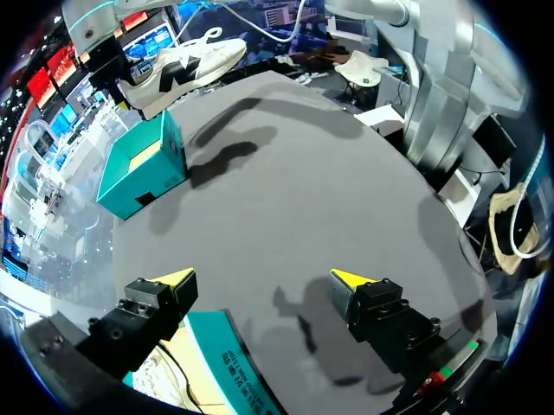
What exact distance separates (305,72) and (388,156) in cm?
294.8

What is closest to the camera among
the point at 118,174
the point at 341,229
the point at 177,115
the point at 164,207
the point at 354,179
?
the point at 341,229

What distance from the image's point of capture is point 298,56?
9.578 feet

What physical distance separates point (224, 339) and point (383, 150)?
0.617 meters

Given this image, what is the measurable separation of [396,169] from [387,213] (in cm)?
15.1

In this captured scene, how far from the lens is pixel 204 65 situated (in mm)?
266

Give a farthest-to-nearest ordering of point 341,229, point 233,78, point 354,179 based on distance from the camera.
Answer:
point 233,78, point 354,179, point 341,229

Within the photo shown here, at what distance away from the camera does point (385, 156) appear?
445 mm

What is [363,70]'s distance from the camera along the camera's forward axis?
1539 mm

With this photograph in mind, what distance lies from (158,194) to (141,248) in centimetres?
17.9

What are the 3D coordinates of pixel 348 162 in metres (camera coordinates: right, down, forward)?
(0.207, -0.119, 0.453)

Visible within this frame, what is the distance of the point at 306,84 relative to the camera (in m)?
2.194

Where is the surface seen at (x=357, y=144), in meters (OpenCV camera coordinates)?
(0.254, -0.185, 0.480)

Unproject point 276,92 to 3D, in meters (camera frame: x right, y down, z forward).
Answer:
(0.023, -0.509, 0.704)

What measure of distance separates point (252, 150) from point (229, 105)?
1.203 feet

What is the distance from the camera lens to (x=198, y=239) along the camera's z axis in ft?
1.369

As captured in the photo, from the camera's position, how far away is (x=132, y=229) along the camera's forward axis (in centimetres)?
47.0

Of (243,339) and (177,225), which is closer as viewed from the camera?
(243,339)

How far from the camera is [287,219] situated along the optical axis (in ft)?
1.331

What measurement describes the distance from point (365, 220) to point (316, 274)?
6.38 inches

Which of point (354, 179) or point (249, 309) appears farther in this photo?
point (354, 179)

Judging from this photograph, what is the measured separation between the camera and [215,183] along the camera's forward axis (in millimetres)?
493

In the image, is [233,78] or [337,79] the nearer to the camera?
[337,79]
